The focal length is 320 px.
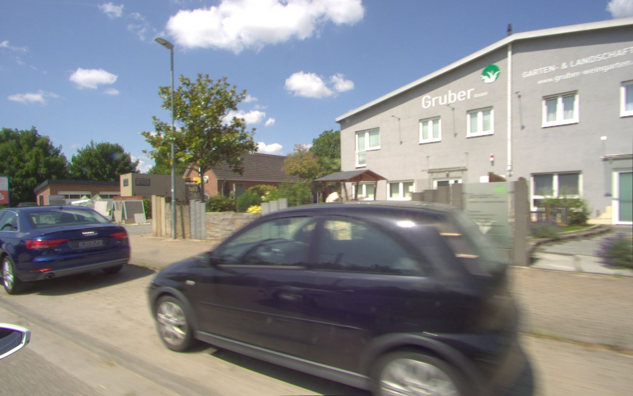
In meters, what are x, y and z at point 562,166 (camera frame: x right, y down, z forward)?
(10.11, -1.47, 13.32)

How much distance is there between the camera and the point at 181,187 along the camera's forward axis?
1068 inches

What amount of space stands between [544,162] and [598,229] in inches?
161

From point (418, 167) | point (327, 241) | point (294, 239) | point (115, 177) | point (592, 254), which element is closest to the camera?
point (327, 241)

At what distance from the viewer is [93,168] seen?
40619 mm

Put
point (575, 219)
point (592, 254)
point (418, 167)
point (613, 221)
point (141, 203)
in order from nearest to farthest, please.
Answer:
point (592, 254) → point (575, 219) → point (613, 221) → point (418, 167) → point (141, 203)

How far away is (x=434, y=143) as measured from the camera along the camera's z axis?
667 inches

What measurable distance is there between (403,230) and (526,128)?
49.8 feet

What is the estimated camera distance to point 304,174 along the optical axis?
16423 millimetres

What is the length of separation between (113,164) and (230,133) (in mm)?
36671

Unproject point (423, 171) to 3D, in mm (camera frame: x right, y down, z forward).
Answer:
(5516, -1603, 16786)

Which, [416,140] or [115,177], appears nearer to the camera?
[416,140]

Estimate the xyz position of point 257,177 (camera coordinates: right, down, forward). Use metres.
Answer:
(-6.22, -2.68, 34.15)

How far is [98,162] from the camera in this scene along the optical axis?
40804 mm

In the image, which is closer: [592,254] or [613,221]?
[592,254]

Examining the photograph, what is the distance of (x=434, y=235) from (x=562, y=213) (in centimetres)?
1109

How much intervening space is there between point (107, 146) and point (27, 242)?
42.3 metres

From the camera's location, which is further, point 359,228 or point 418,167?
point 418,167

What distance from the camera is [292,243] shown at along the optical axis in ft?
13.4

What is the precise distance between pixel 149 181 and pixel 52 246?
79.8 feet

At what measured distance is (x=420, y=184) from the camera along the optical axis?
17.5 m

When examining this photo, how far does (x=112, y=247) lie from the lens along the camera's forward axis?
6056 mm

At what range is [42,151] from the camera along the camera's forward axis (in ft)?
120
